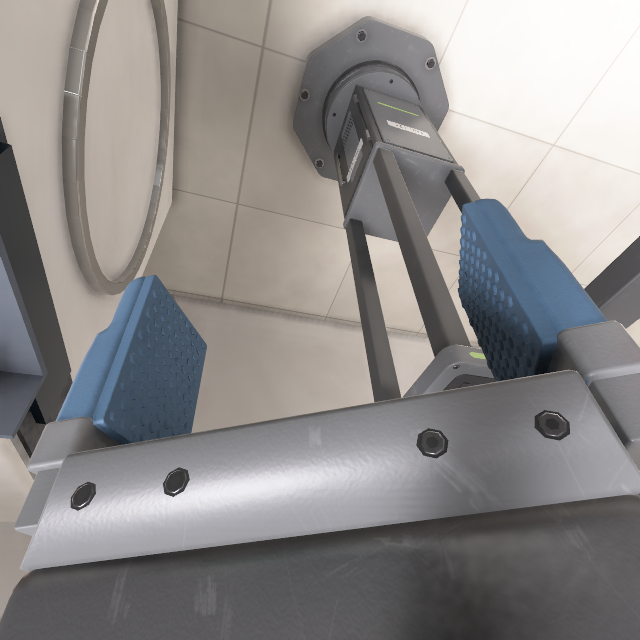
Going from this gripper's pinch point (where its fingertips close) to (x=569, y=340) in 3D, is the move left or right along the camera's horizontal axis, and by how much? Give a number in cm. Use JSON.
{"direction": "right", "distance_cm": 4.8}

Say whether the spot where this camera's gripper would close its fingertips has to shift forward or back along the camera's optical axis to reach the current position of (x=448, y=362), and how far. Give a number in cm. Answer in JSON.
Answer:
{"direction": "forward", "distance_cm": 19.0}

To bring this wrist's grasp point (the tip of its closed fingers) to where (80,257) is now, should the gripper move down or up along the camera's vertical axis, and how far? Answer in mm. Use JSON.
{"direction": "up", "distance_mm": 72}

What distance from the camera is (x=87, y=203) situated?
53.0 centimetres

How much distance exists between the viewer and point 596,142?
1.115 metres

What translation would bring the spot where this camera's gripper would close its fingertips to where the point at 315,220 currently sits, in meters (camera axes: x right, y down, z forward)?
(-0.013, -0.310, 1.126)

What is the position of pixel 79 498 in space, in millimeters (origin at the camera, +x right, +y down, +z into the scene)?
(-42, 31, 68)

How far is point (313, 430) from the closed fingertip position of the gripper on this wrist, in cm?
7.1

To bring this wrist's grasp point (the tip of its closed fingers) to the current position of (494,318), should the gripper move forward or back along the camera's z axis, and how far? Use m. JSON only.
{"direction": "back", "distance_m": 0.031}

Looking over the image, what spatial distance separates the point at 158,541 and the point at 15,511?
2.137 ft

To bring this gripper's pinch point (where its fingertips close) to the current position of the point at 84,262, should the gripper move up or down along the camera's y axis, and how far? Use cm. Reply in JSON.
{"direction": "up", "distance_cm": 6.7}

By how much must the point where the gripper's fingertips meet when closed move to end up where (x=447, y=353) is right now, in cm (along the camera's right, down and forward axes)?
(10.9, 4.0, 19.5)

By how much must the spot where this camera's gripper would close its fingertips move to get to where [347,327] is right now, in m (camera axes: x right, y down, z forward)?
(0.116, 0.043, 1.485)

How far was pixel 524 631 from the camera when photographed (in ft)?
0.143

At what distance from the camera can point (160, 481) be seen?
0.220 ft

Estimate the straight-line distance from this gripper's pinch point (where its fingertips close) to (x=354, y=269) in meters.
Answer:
0.524

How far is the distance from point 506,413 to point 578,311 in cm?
3.2

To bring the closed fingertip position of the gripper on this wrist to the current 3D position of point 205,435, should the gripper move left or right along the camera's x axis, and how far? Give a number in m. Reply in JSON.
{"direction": "left", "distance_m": 0.019}

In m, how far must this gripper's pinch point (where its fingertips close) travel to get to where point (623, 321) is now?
0.317

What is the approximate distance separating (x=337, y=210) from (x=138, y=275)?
24.85 inches
